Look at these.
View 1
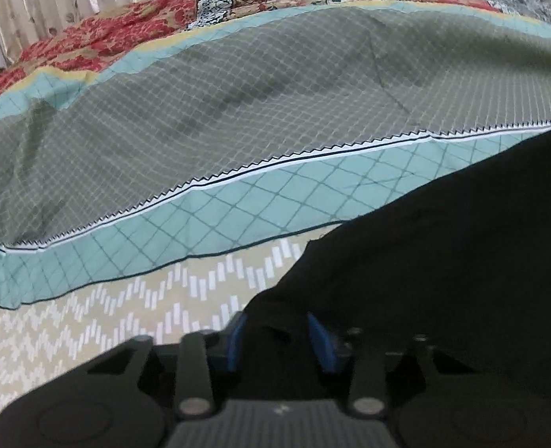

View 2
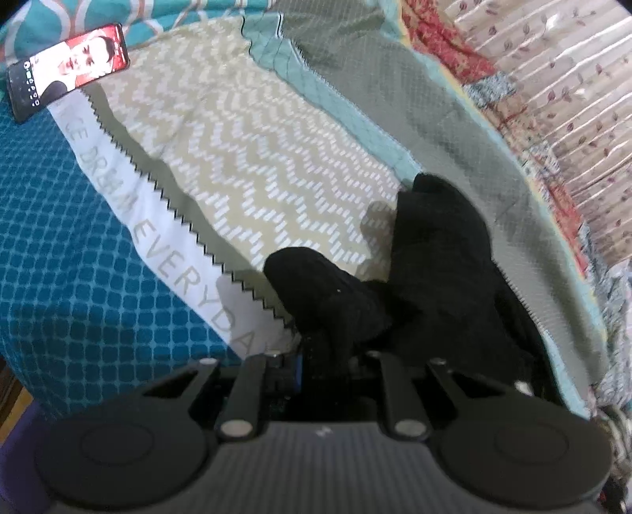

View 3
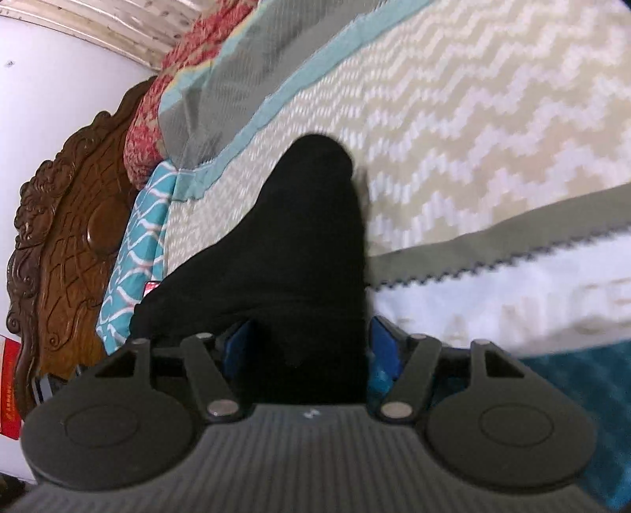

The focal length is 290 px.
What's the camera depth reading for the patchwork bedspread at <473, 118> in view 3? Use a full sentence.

Seen from the camera, the patchwork bedspread at <473, 118> in view 3 lies at a depth of 17.4 cm.

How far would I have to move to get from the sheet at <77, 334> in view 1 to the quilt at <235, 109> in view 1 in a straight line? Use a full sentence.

The direct distance between the sheet at <77, 334> in view 1 and the quilt at <235, 109> in view 1 works out to 30.2 cm.

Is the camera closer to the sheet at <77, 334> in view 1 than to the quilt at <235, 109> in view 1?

Yes

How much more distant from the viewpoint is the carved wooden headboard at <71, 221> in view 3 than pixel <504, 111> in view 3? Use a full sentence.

The depth of the carved wooden headboard at <71, 221> in view 3 exceeds that of pixel <504, 111> in view 3 by 76.8 cm.

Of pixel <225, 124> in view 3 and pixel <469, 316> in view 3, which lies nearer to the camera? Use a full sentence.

Measured from the camera, the closer of pixel <225, 124> in view 3 and pixel <469, 316> in view 3 is pixel <469, 316> in view 3.

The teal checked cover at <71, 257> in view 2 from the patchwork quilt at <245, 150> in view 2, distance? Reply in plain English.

Straight-line distance, the teal checked cover at <71, 257> in view 2 to the patchwork quilt at <245, 150> in view 2: 19.2 cm.

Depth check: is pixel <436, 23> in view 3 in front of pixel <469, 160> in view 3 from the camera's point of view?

No

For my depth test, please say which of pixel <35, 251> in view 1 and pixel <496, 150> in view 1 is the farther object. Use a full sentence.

Of the two, pixel <35, 251> in view 1 and pixel <496, 150> in view 1, the farther is pixel <35, 251> in view 1.

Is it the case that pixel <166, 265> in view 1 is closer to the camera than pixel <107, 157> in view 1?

Yes

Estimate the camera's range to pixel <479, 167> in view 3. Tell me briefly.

Pixel <479, 167> in view 3 is at a depth of 16.2 cm.

